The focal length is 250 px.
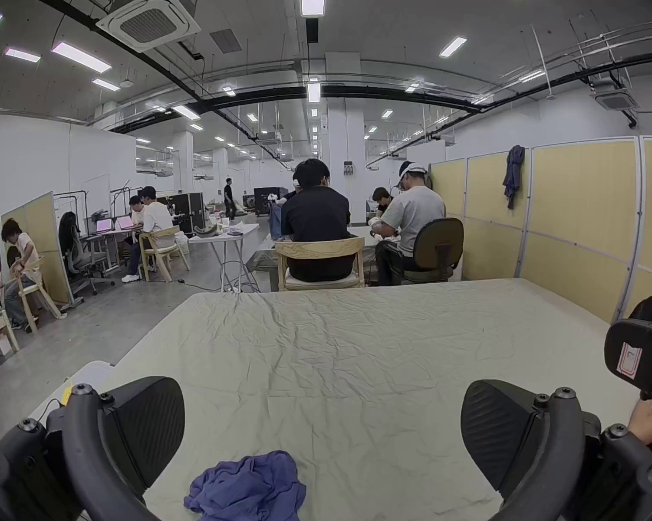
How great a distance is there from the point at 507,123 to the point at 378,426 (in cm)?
821.8

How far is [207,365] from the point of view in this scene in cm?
67.3

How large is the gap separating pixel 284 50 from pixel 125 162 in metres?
5.026

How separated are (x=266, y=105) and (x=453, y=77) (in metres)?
6.016

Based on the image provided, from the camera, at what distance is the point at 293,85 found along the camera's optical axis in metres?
5.362

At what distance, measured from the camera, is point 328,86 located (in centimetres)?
522.0

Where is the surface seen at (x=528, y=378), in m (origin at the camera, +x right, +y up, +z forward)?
(0.589, -0.347, 0.505)

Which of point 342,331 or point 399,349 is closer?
point 399,349

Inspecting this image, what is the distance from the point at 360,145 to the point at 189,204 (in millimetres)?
4936

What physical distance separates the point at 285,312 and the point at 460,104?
7.575 m

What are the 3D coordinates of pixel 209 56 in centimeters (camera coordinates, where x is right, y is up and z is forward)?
(-317.3, 558.9, 471.4)

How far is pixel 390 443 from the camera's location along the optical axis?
0.420 m

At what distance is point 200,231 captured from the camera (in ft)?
5.453

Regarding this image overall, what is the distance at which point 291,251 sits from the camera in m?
1.357

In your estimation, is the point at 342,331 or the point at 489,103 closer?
the point at 342,331

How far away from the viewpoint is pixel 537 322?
0.758m

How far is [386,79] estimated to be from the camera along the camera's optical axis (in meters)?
5.653

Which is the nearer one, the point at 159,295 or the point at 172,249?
the point at 159,295

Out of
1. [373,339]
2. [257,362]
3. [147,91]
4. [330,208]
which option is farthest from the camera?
[147,91]

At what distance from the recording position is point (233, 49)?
461.4 cm

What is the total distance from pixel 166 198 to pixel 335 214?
594.0 centimetres

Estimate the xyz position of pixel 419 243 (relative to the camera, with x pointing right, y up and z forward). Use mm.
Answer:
(618, 112, 1562)

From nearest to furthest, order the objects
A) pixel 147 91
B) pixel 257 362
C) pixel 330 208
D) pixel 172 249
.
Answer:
pixel 257 362 < pixel 330 208 < pixel 172 249 < pixel 147 91
